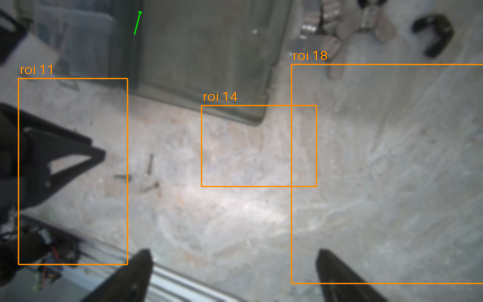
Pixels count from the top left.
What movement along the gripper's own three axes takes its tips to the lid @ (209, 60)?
The displacement from the fingertips to the lid @ (209, 60) in the end-effector frame is 1.2 inches to the left, 3.9 inches up and 8.3 inches forward.

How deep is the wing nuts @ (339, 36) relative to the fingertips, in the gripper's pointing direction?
Along where the gripper points, the separation between its tips and the wing nuts @ (339, 36) is 6.1 inches.

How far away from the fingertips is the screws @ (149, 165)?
Straight-line range from the fingertips to the screws @ (149, 165): 9.9 inches.

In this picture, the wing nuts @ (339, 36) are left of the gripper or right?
To line up with the wing nuts @ (339, 36), the gripper must shift right.

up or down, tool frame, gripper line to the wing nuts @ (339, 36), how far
In the wrist view, the vertical jog that puts the tool tip in line with the wing nuts @ (339, 36) is 4.6 inches up.

